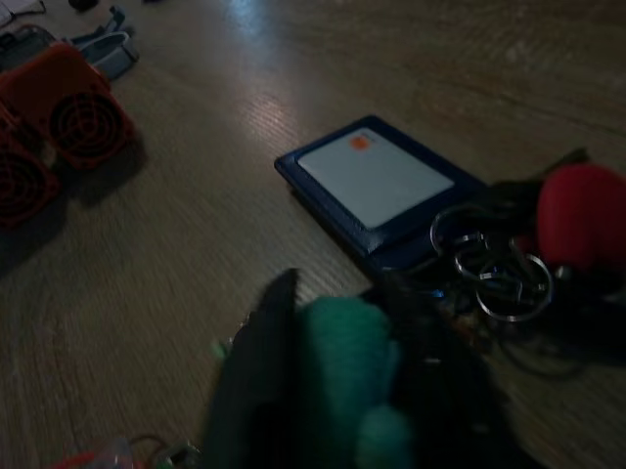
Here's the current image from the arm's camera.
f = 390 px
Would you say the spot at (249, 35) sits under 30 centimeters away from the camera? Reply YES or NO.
NO.

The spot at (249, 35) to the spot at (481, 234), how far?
Approx. 32.2 centimeters.

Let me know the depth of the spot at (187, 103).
Approx. 33.2 centimeters.

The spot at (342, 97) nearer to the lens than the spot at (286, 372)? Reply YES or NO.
NO.

